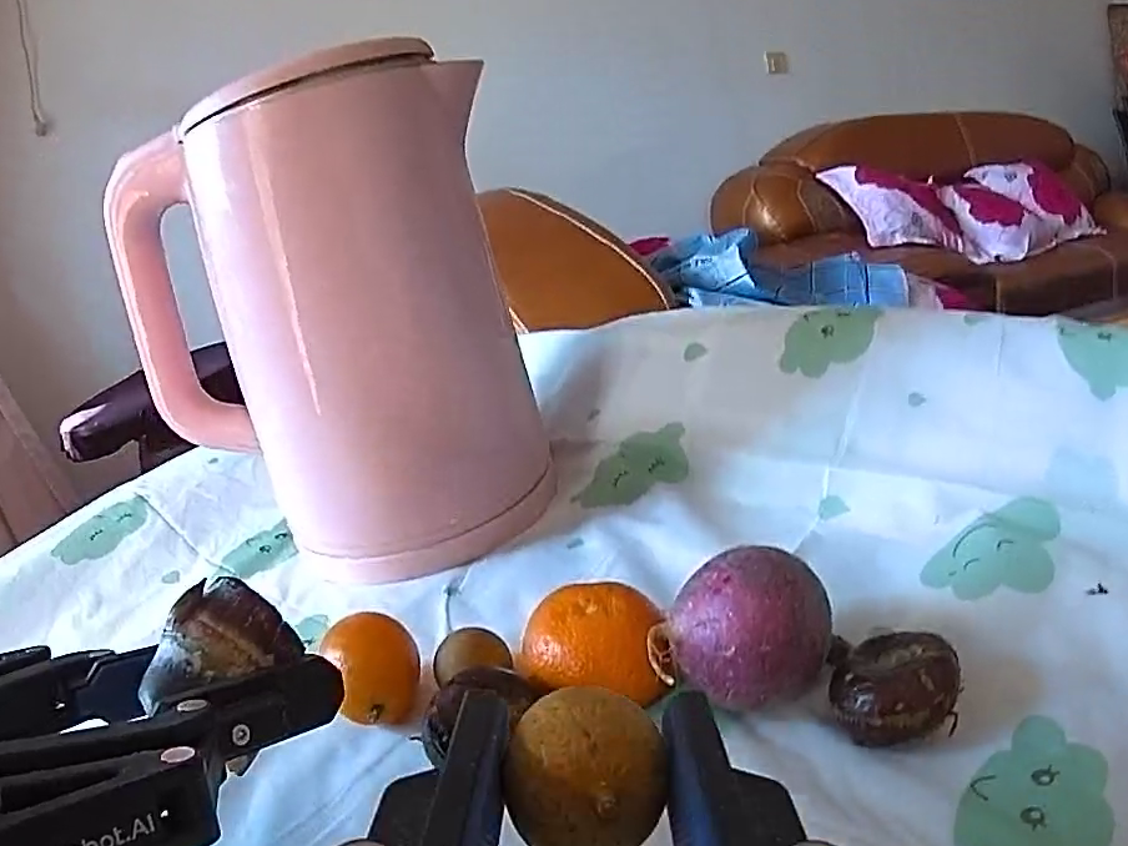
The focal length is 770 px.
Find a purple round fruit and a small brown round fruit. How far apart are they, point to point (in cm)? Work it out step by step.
Purple round fruit: at (753, 617), depth: about 20.4 cm
Small brown round fruit: at (585, 758), depth: about 10.3 cm
Gap in the image plane: about 4.7 cm
Depth gap = 20.4 - 10.3 = 10.1 cm
Distance = sqrt(gap in the image plane^2 + depth gap^2) = sqrt(4.7^2 + 10.1^2) = 11.1 cm
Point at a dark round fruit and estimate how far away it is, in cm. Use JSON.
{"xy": [897, 684], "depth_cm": 19.2}
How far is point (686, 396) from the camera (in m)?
0.37
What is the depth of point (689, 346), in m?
0.39
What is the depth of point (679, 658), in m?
0.22
